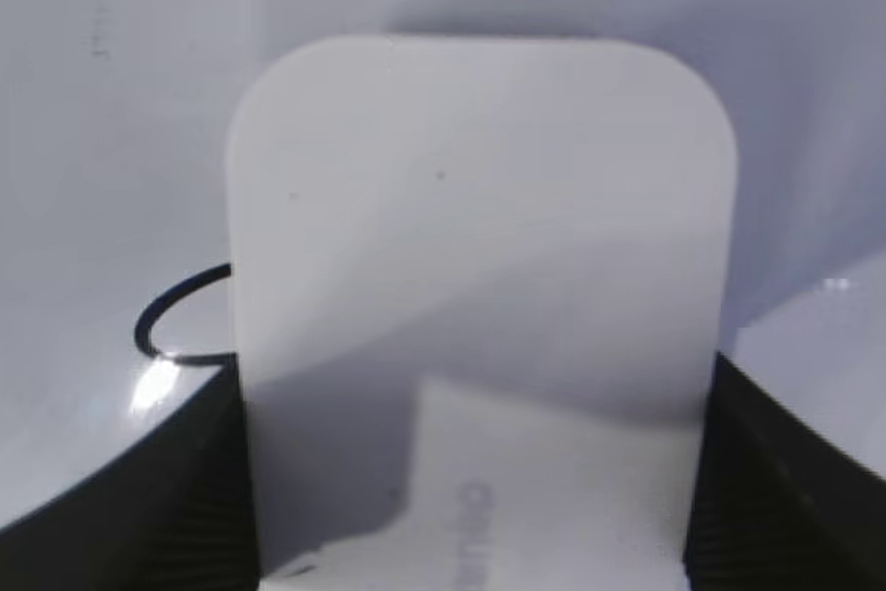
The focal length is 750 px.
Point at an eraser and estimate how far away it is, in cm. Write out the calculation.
Pixel: (476, 224)
Opposite edges: (234, 328), (718, 328)
Apparent size = 718 - 234 = 484 px
True size ~ 6.2 cm
Distance = focal length * true size / apparent size = 750 * 6.2 / 484 = 9.6 cm
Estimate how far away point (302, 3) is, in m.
0.117
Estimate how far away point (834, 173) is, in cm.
12.6
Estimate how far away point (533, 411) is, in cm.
10.0
